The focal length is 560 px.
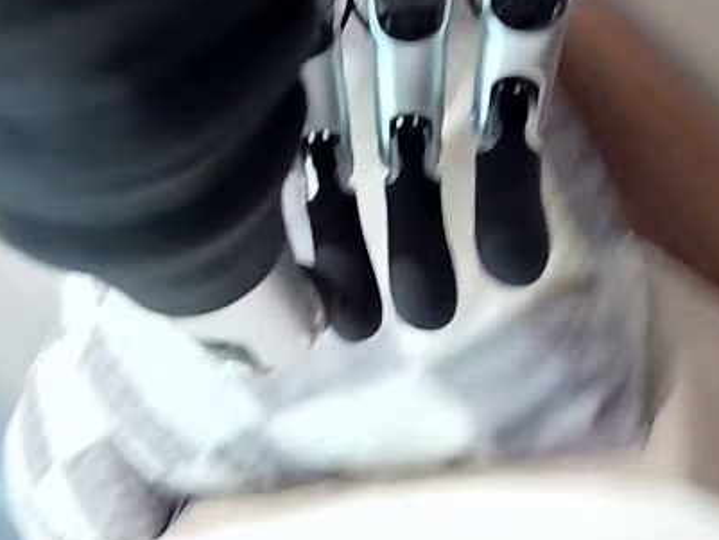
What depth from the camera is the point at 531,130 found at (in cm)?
13.7

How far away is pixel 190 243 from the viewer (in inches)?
3.27

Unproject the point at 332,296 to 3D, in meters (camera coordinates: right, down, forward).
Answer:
(-0.007, 0.007, 0.152)

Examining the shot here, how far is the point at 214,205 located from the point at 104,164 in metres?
0.017

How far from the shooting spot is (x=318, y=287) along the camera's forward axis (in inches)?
5.98

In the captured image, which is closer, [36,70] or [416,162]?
[36,70]

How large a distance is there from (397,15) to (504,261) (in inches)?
2.39

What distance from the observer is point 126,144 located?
6.5 cm

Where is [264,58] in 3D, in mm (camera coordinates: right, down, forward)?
(-12, -26, 70)

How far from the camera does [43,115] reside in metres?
0.060

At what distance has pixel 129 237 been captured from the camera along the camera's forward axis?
79 mm

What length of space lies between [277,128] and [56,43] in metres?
0.034

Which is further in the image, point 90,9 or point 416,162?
point 416,162

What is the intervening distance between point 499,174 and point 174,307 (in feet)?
0.264

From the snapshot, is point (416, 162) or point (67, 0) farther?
point (416, 162)

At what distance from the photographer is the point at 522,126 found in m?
0.137

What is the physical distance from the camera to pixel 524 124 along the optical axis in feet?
0.451

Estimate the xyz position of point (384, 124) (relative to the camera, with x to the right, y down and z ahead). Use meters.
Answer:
(0.006, -0.038, 0.149)

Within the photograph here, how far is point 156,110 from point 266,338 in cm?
7.3

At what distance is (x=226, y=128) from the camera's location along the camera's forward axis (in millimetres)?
72
